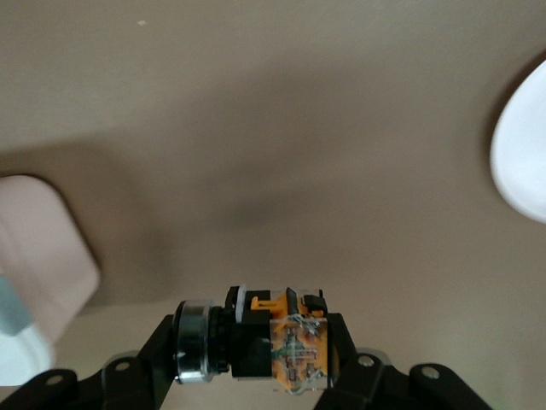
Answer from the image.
The estimated distance from the orange switch at <256, 337> to the spot at <490, 268> is 36.4 cm.
In the comparison between the spot at <6, 232> and the orange switch at <256, 337>, the closer to the camera is the orange switch at <256, 337>.
Between the spot at <238, 169> and the spot at <517, 37>, the one that comes first in depth is the spot at <517, 37>.
